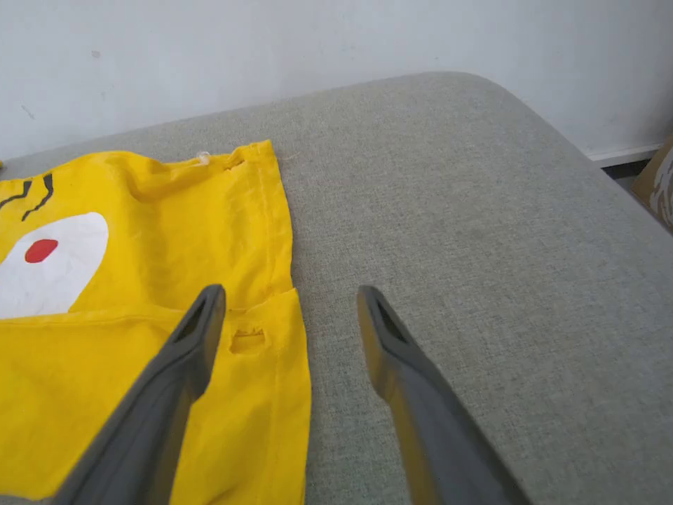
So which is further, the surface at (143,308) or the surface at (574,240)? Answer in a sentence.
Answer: The surface at (574,240) is farther.
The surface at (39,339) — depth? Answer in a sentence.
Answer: The depth is 169 millimetres.
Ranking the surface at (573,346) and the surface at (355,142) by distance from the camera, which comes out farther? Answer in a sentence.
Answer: My answer is the surface at (355,142).
